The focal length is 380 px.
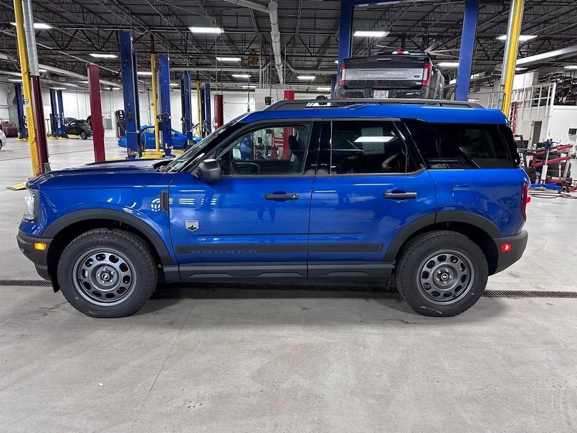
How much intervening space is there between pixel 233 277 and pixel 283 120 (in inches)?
53.9

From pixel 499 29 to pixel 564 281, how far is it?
1883 centimetres

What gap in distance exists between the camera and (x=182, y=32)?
741 inches

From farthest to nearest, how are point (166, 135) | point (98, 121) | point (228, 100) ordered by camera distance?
point (228, 100)
point (166, 135)
point (98, 121)

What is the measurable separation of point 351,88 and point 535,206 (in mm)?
4887

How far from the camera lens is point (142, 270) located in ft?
10.2

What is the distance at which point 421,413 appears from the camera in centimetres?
219

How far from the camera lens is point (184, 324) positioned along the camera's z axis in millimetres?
3166

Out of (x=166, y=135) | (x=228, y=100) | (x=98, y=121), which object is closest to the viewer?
(x=98, y=121)

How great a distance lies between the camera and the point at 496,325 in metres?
3.21

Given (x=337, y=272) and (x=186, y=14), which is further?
(x=186, y=14)

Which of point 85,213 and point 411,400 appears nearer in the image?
point 411,400

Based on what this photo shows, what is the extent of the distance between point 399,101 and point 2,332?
3791 millimetres

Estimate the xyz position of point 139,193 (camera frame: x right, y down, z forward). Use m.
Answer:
(-1.17, -0.18, 2.98)

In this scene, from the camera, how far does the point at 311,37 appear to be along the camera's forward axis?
2089cm

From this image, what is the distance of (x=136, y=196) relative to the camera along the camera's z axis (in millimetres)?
2979

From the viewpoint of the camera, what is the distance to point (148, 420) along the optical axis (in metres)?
2.11

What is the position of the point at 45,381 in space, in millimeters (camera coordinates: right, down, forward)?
(-1544, 1050, 2414)

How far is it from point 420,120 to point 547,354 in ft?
6.63

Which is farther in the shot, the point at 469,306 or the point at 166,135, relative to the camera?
the point at 166,135

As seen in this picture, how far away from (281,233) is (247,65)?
24274 mm

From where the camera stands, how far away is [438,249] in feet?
10.5

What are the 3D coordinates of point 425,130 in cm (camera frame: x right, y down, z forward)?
(114, -71, 314)
